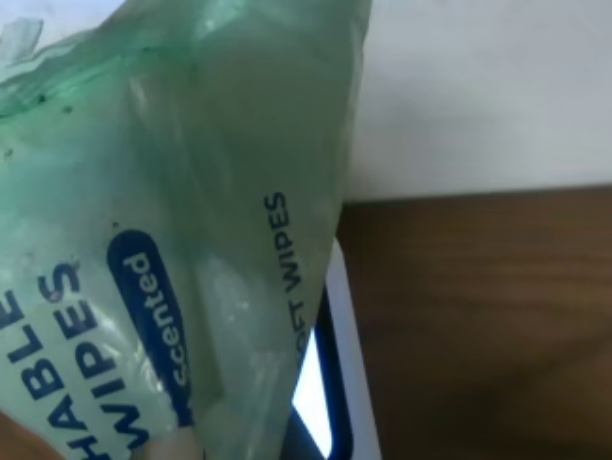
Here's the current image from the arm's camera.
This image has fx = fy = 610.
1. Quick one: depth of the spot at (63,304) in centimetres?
5.8 cm
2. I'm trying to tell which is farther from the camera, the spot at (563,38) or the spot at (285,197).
the spot at (563,38)
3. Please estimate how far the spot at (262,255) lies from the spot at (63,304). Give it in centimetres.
2.3 cm
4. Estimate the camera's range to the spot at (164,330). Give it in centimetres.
6.1 cm
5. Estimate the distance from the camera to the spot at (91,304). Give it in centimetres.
5.9 cm
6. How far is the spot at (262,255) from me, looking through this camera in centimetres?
7.0 cm
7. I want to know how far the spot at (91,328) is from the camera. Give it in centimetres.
5.9 cm
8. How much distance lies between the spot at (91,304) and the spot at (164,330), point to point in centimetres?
0.8 cm
